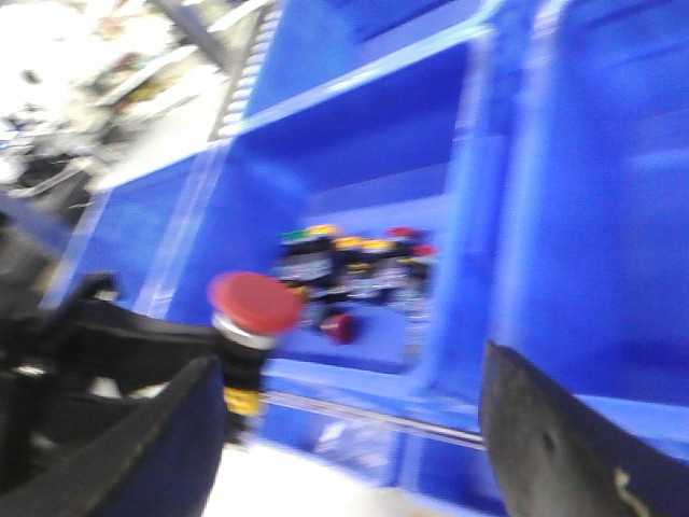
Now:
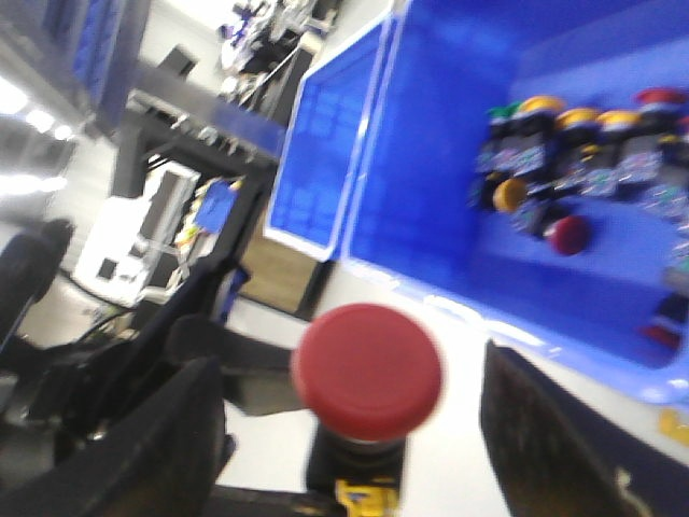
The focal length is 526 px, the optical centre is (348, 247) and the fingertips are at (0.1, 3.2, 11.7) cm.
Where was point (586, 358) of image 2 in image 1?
[356, 381]
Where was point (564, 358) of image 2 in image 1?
[342, 383]
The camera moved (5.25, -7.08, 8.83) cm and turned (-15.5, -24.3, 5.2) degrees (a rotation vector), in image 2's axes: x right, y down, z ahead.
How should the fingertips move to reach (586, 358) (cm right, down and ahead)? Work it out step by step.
In image 1: (356, 381)
Lens distortion: small
Corrected for the turn = (356, 381) rotated by (15.5, 24.3, -5.2) degrees = (599, 228)
Disparity in y = 228 - 358 = -130 px
Pixels from centre = 228 - 247 = -19 px
Depth = (focal length * move down - pixels from centre * move ahead) / disparity = (526 * (-7.08) - (-19) * 8.83) / (-130) = (-3724.08 - (-167.77)) / (-130) = -3556.31 / (-130) = 27.4 cm
Right of the camera ≈ 12.2 cm
Down from the camera ≈ 5.7 cm
From the fingertips = (right, down, depth) - fingertips = (12.2, 5.7, 27.4) - (0.1, 3.2, 11.7) = (12.1, 2.5, 15.7) cm
Would closing now pinch that exact spot? no
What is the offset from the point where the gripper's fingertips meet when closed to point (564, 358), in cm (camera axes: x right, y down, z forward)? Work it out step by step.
In image 1: (342, 383)
Lens distortion: small
Corrected for the turn = (342, 383) rotated by (15.5, 24.3, -5.2) degrees = (583, 231)
Disparity in y = 231 - 358 = -127 px
Pixels from centre = 231 - 247 = -16 px
Depth = (focal length * move down - pixels from centre * move ahead) / disparity = (526 * (-7.08) - (-16) * 8.83) / (-127) = (-3724.08 - (-141.28)) / (-127) = -3582.8 / (-127) = 28.2 cm
Right of the camera = (x - centre x) * depth / focal length = (564 - 348) * 28.2 / 526 = 11.6 cm
Down from the camera = (y - centre y) * depth / focal length = (358 - 247) * 28.2 / 526 = 6.0 cm
From the fingertips = (right, down, depth) - fingertips = (11.6, 6.0, 28.2) - (0.1, 3.2, 11.7) = (11.5, 2.8, 16.5) cm
Would closing now pinch that exact spot? no
